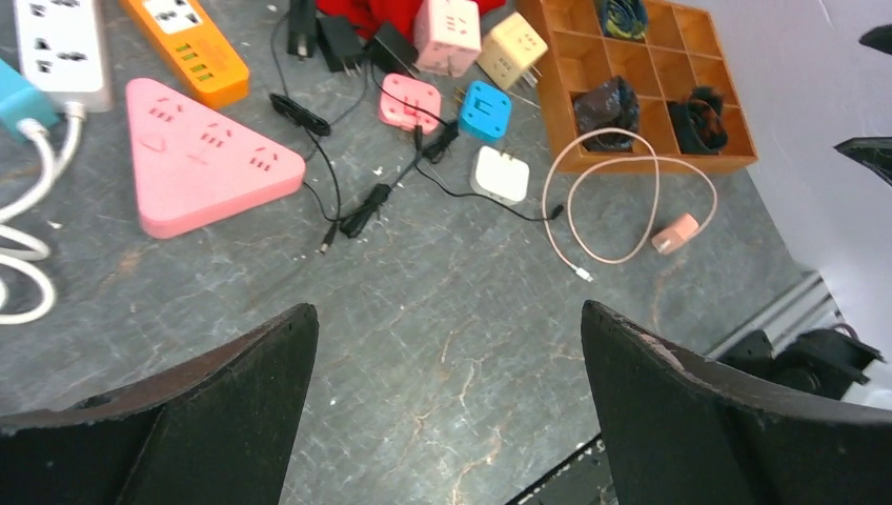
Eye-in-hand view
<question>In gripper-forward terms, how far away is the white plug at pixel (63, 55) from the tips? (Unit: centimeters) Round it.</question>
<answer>26cm.</answer>
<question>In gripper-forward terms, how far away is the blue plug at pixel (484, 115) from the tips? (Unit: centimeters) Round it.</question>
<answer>37cm.</answer>
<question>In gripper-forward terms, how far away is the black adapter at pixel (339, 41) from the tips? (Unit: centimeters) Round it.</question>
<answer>38cm.</answer>
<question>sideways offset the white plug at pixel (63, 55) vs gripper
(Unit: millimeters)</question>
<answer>300mm left.</answer>
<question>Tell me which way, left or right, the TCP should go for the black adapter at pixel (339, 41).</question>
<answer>Left.</answer>
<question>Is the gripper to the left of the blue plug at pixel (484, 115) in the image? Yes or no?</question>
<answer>Yes.</answer>
